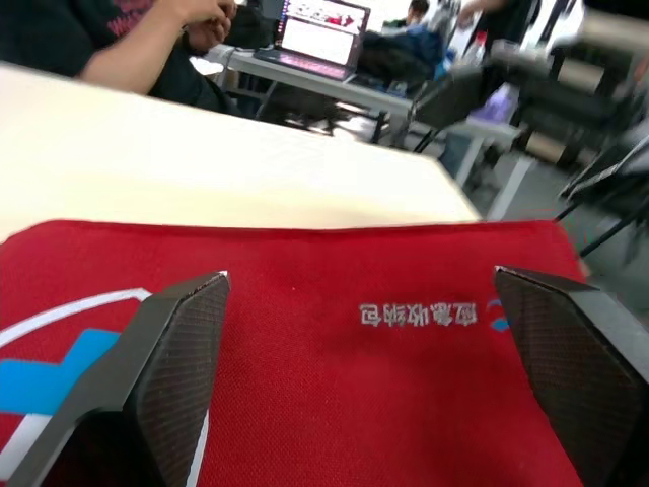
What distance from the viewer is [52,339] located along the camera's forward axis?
4.14 inches

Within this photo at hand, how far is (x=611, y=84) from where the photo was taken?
166 mm

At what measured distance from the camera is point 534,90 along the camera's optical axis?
7.19 inches

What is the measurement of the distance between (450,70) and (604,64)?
6.4 cm

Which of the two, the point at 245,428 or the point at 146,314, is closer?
the point at 146,314

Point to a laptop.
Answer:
[319, 36]

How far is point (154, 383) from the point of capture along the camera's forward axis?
60 millimetres

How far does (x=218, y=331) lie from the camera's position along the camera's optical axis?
0.090m

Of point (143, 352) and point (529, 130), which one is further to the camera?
point (529, 130)

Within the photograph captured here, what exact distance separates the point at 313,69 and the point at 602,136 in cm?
96.0

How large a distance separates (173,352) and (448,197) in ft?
1.229

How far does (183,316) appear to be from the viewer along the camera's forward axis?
0.072 meters

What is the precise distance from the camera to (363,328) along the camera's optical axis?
124mm

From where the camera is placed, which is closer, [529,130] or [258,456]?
[258,456]

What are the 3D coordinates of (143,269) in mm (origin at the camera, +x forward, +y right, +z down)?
(130, -61, 8)

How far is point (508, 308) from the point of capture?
9.5 cm

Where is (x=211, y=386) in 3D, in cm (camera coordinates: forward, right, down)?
(8.4, -2.5, 3.0)

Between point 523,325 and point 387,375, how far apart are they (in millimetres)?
41
